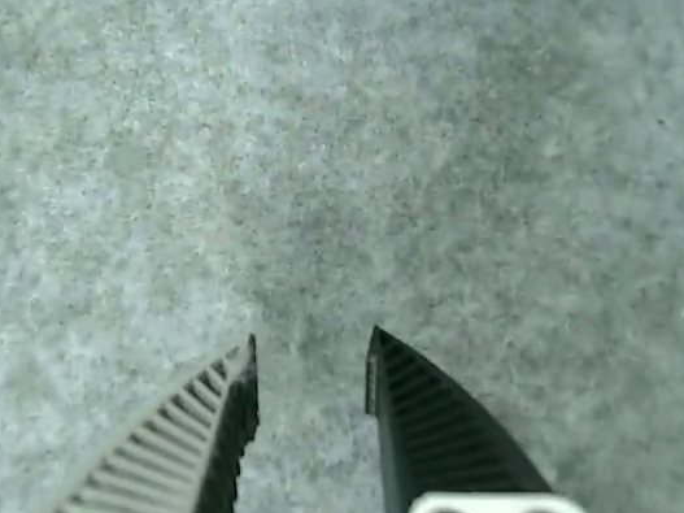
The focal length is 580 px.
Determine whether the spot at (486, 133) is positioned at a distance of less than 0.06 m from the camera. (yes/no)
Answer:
No.
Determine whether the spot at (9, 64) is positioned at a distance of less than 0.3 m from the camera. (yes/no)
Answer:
Yes.
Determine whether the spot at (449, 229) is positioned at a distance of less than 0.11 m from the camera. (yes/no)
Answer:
No.
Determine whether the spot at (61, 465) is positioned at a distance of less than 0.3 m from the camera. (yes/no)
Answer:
Yes.
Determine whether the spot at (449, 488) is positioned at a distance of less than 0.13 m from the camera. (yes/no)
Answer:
Yes.
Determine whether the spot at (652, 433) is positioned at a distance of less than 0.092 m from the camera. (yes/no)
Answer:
No.
